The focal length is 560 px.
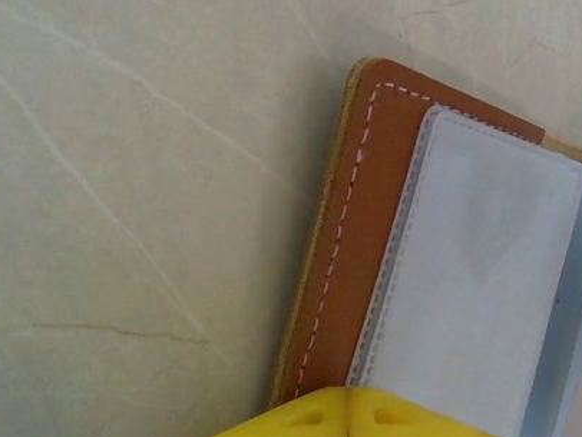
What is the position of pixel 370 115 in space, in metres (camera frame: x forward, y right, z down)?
(0.084, 0.012, -0.016)

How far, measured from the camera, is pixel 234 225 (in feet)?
0.272

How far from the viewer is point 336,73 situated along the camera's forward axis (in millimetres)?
88

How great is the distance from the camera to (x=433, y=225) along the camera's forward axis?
0.311ft

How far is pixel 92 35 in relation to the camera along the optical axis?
6.7cm

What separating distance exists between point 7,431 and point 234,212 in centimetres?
3.9

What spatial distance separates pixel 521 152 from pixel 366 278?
0.135 ft

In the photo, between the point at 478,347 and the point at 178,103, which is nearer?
the point at 178,103

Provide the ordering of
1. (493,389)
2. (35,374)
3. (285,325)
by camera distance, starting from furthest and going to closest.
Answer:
(493,389), (285,325), (35,374)

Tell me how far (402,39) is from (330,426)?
6.4 centimetres

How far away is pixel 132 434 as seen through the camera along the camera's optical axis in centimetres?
8.0

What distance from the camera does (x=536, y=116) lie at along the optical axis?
0.411ft

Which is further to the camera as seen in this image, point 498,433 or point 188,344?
point 498,433

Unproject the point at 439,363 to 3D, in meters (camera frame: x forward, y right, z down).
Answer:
(0.104, 0.028, 0.027)

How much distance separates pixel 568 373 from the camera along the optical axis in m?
0.123

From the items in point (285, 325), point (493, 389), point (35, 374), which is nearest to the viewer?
point (35, 374)

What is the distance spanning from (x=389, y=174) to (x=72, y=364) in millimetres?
52

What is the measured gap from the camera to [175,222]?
77 mm

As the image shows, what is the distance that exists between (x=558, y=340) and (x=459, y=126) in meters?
0.063

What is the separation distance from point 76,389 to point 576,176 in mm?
103

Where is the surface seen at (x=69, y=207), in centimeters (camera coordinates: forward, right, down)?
(6.9, -2.6, -0.1)

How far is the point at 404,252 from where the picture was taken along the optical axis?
3.64 inches

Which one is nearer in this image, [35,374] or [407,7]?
[35,374]
